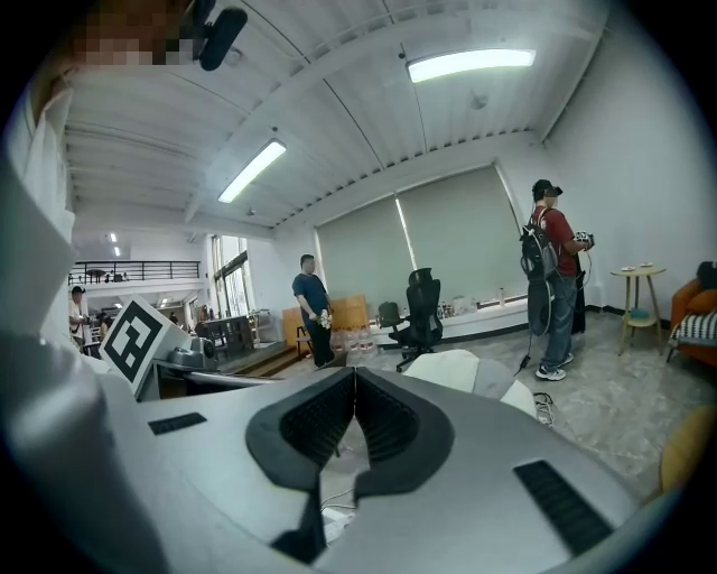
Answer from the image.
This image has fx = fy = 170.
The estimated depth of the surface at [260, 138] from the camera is 4 ft.
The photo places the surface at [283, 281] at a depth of 12 ft.
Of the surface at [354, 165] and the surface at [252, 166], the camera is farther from the surface at [354, 165].
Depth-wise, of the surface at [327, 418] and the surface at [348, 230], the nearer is the surface at [327, 418].
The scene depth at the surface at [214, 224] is 8 ft.
